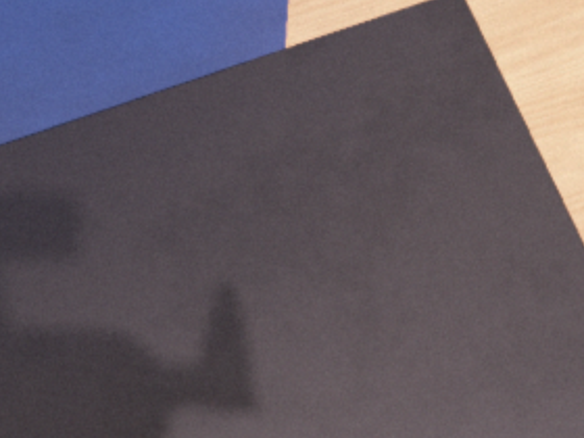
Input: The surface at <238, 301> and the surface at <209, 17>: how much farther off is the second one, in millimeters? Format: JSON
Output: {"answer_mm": 483}
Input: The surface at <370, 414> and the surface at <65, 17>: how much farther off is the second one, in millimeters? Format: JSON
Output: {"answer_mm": 404}
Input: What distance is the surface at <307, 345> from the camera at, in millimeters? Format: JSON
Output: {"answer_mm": 450}
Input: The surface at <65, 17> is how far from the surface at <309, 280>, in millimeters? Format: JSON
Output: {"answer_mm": 486}
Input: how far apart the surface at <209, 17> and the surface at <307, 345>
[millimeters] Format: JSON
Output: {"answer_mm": 559}
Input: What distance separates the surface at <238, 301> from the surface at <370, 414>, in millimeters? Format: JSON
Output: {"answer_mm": 82}
